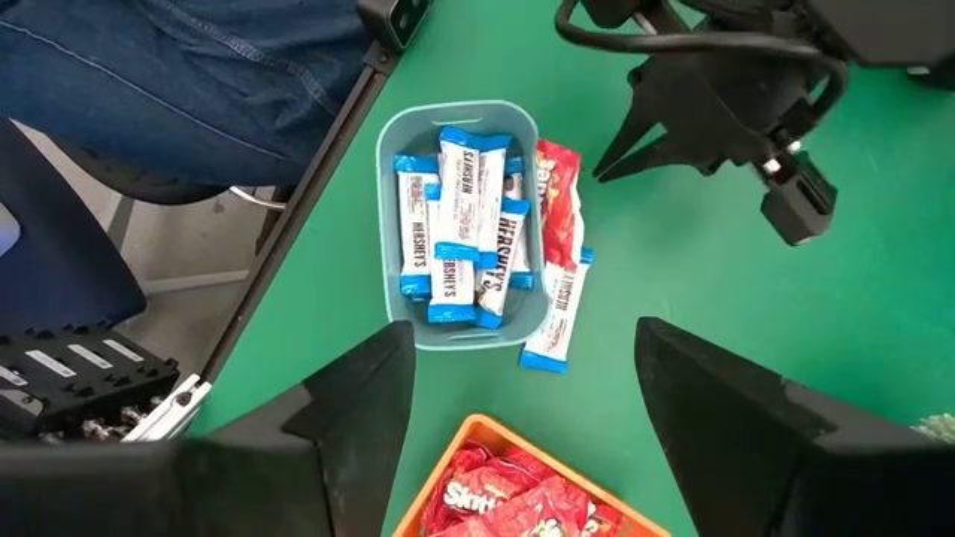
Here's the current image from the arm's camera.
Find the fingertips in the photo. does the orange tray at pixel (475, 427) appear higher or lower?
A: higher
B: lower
B: lower
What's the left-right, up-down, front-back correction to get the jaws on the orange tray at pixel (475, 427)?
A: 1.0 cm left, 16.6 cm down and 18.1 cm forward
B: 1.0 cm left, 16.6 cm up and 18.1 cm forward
A: 1.0 cm left, 16.6 cm down and 18.1 cm forward
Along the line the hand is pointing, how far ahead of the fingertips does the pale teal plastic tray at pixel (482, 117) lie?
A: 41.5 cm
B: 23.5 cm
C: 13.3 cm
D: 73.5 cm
B: 23.5 cm
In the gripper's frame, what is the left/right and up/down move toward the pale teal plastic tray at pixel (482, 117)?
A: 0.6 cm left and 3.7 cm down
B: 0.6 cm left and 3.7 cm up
B: 0.6 cm left and 3.7 cm up
